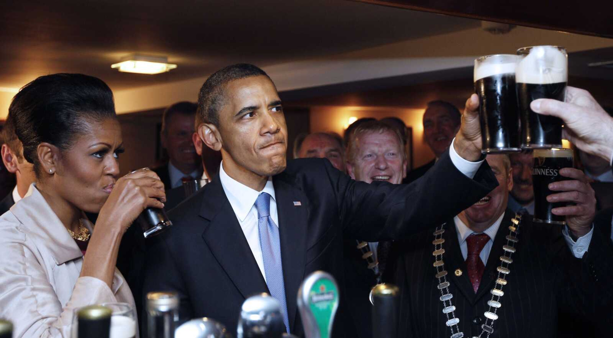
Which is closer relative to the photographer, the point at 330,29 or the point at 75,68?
the point at 330,29

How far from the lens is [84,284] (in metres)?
1.73

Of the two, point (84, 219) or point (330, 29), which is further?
point (330, 29)

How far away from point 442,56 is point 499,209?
12.4 feet

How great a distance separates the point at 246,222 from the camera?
2.19 m

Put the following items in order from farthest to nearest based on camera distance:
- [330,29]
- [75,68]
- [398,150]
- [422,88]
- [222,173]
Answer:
1. [422,88]
2. [75,68]
3. [330,29]
4. [398,150]
5. [222,173]

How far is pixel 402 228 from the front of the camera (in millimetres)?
2107

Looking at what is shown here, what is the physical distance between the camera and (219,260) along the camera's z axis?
2037mm

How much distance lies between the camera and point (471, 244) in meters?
2.62

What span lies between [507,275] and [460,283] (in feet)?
0.61

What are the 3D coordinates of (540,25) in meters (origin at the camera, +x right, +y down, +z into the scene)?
(0.83, -0.51, 2.20)

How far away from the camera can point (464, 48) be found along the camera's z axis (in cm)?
592

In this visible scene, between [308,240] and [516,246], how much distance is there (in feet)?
3.08

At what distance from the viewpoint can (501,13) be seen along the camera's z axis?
6.88ft

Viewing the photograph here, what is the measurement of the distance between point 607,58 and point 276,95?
481cm

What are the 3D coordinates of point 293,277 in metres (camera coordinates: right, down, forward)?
(-0.04, 0.36, 2.05)

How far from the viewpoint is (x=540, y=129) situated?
152 centimetres

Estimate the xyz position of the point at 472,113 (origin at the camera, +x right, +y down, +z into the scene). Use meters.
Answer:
(0.48, -0.16, 1.79)

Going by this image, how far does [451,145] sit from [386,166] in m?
1.31

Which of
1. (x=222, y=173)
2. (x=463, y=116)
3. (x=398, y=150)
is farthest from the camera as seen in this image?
(x=398, y=150)

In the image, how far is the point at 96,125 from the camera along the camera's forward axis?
1.98m

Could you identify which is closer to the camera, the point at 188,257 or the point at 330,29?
the point at 188,257

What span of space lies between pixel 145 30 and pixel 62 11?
2.95ft
